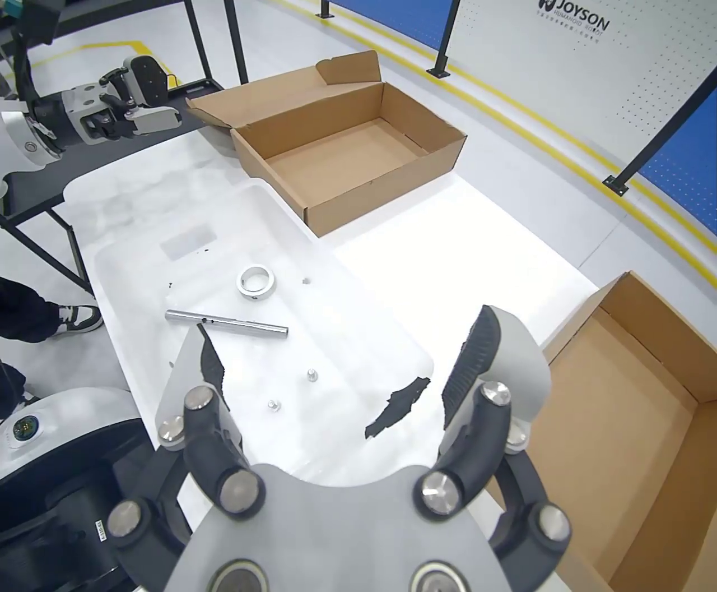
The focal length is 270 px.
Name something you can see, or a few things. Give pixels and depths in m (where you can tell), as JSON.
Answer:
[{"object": "metal ring", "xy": [257, 280]}, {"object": "black fragment", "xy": [399, 403], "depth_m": 0.218}, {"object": "metal rod", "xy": [228, 323], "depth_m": 0.318}]

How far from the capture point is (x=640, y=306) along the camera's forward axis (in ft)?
1.049

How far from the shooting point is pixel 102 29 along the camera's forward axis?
181.7cm

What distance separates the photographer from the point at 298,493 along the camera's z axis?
0.057 meters

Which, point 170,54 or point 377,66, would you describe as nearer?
point 377,66

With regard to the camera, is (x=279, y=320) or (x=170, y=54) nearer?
(x=279, y=320)

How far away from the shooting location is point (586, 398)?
0.305 m

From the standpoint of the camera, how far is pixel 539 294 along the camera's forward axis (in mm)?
382

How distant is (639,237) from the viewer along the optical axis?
45.98 inches

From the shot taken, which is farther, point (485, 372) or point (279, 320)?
point (279, 320)

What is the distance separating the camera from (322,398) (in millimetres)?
296

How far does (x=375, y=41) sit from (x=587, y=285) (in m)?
2.229

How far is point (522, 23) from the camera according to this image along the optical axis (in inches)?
47.84

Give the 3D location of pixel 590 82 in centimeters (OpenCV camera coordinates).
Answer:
(115.1, -102.7, 116.2)

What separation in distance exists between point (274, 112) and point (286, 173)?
0.335 feet

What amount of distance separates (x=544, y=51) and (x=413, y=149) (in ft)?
4.802

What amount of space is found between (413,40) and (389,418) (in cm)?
229.6

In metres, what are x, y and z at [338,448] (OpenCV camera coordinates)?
(-0.015, 0.156, 0.274)
